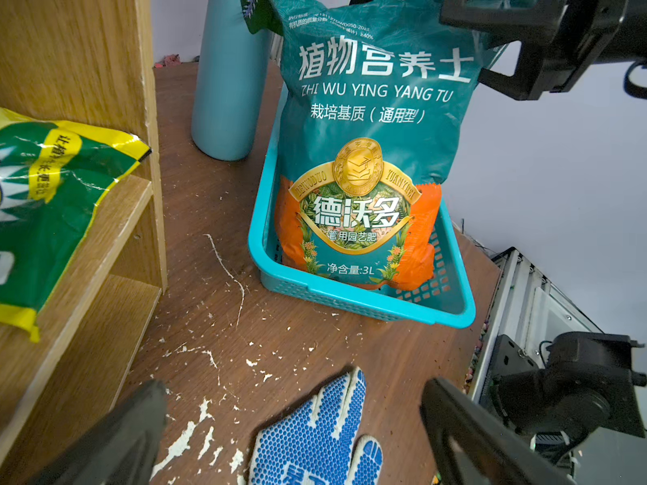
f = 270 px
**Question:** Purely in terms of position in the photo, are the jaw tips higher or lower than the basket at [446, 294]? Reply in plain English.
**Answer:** The jaw tips are lower in the photo.

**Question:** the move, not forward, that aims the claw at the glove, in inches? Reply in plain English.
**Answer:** 0.6 in to the right and 7.9 in down in the tool frame.

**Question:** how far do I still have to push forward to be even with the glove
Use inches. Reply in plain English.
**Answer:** About 3.5 in, forward only.

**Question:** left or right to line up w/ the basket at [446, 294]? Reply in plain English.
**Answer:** I'd say right.

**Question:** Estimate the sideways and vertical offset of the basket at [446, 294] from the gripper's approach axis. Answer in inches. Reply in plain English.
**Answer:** In gripper coordinates, pointing the fingers straight at the basket at [446, 294] calls for a shift of 7.4 in to the right and 4.5 in down.

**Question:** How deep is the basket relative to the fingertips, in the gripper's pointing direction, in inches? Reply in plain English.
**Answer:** 7.9 in.

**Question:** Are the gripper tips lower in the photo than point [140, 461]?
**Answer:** No.

